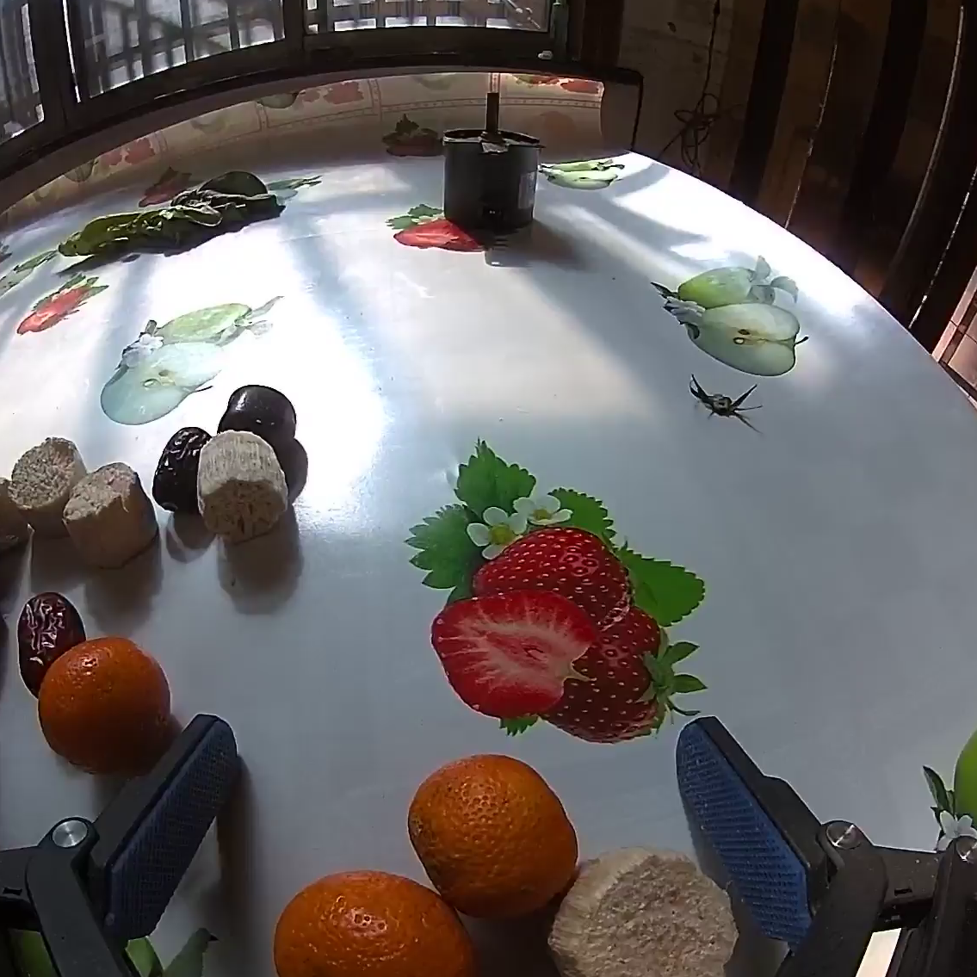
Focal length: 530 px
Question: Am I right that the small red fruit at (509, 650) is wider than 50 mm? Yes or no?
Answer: no

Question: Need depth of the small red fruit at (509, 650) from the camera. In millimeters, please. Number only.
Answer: 124

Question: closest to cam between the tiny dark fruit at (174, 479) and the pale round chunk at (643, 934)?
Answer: pale round chunk

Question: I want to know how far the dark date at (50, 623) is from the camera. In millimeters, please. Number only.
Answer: 108

